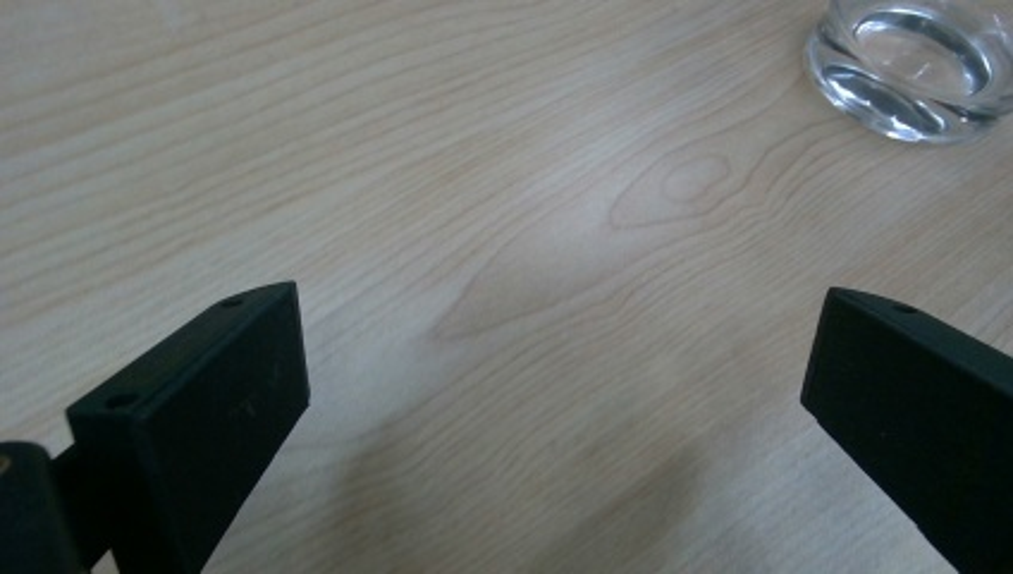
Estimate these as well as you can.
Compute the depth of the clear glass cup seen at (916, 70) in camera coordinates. It's roughly 0.17 m from the lens.
